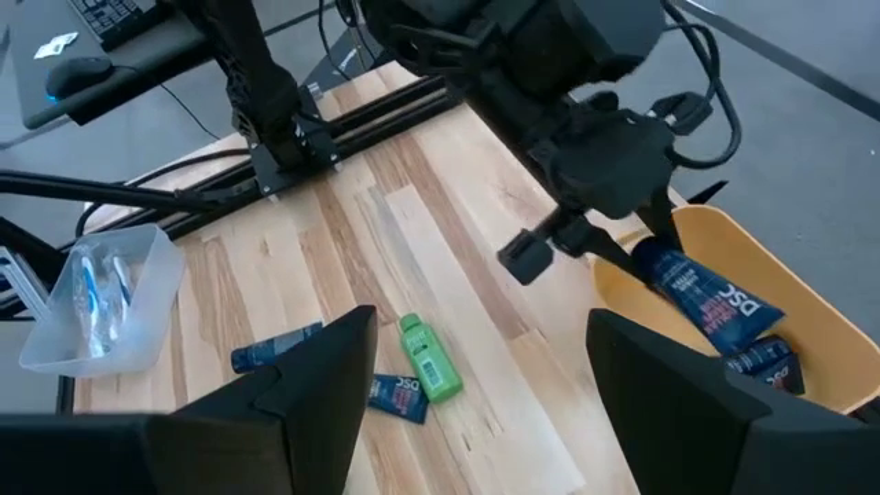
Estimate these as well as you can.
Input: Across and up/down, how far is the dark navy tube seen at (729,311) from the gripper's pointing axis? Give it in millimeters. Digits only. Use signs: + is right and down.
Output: +183, +88
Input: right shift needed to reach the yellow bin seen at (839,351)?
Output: yes
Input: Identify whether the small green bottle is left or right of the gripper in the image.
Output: left
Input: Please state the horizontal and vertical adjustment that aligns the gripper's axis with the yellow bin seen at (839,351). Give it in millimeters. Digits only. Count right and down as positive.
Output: +312, +148
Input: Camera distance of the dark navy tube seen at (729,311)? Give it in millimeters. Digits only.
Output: 298
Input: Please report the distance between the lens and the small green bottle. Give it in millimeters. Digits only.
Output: 452
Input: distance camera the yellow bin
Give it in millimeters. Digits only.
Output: 360
